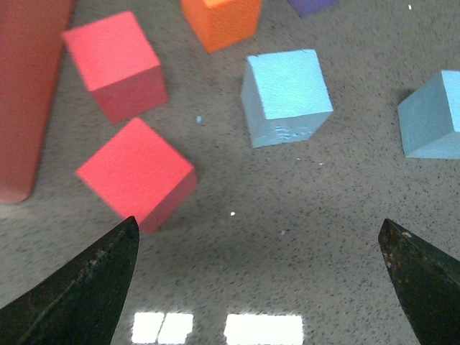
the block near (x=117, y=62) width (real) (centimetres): 6
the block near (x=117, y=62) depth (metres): 0.23
